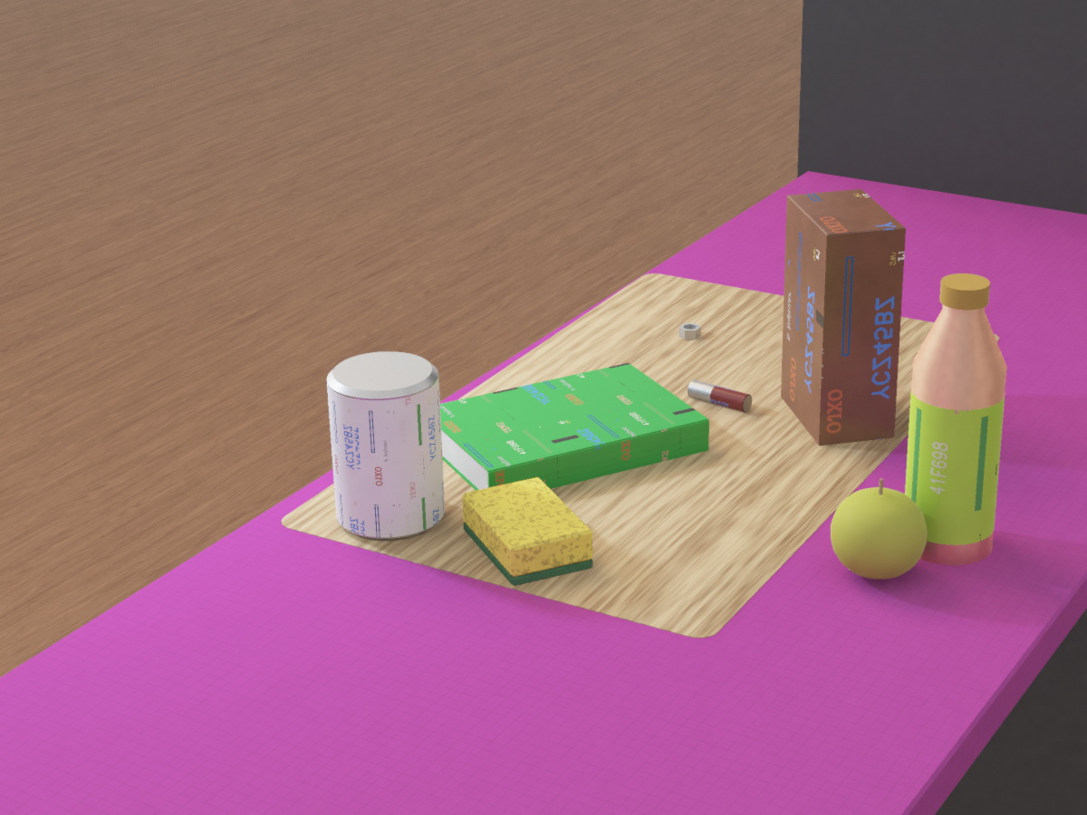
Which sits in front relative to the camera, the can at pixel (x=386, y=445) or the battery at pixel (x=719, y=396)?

can

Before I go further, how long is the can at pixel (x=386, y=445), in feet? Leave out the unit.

0.4

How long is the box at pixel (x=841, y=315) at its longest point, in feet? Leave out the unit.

0.6

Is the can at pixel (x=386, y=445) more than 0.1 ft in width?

yes

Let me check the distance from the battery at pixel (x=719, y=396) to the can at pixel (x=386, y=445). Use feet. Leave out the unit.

1.1

